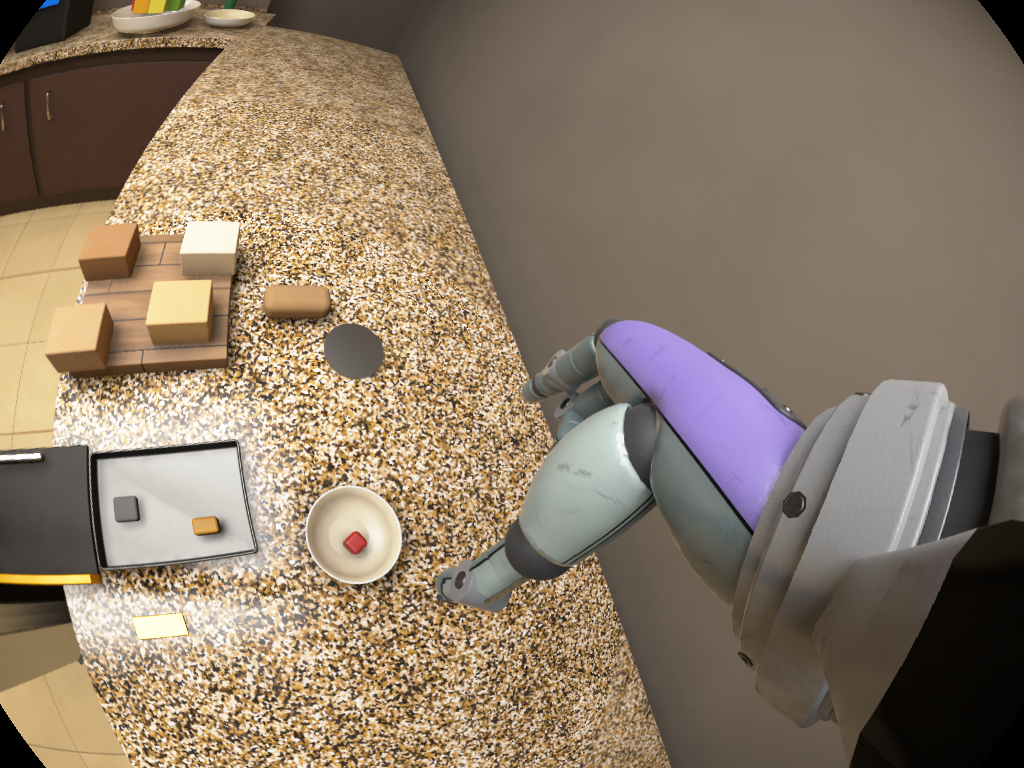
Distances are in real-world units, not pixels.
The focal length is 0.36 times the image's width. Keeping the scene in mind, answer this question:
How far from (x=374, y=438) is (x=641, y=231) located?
588 millimetres

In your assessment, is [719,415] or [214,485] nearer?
[719,415]

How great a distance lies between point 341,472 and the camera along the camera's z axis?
442 mm

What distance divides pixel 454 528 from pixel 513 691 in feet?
0.92

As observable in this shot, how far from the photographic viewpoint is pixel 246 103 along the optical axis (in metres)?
0.59

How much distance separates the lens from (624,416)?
0.09m

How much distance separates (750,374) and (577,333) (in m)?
0.37

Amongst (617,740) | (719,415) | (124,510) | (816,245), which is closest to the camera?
(719,415)

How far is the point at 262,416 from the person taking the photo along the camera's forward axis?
40.4cm

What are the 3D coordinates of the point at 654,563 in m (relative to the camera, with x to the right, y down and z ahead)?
(0.286, 0.360, 0.631)

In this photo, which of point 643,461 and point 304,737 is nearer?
point 643,461

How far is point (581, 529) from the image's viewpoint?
0.274 ft

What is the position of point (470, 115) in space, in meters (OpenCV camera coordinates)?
(-0.141, -0.915, 1.001)

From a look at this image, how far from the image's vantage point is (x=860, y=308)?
1.129 feet

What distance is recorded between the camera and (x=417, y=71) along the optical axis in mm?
1325

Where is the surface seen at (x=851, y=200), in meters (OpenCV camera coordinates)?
(0.506, -0.274, 0.323)

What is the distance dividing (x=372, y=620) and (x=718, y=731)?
822 millimetres

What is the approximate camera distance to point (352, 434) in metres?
0.48

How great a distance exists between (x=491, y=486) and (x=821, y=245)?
2.138 ft

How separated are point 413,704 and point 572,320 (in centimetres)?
74.9

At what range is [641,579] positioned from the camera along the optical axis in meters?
0.65

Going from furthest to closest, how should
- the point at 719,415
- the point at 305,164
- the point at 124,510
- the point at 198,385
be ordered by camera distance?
the point at 305,164, the point at 198,385, the point at 124,510, the point at 719,415

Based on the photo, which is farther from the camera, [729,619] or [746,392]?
[729,619]
